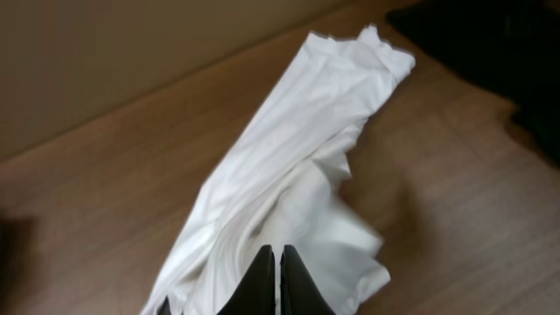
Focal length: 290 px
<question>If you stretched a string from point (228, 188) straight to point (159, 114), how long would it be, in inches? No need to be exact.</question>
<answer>8 in</answer>
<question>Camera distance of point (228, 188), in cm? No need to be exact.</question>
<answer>35 cm</answer>
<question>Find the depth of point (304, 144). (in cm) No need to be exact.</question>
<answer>36 cm</answer>
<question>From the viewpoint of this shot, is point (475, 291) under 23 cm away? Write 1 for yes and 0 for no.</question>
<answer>0</answer>
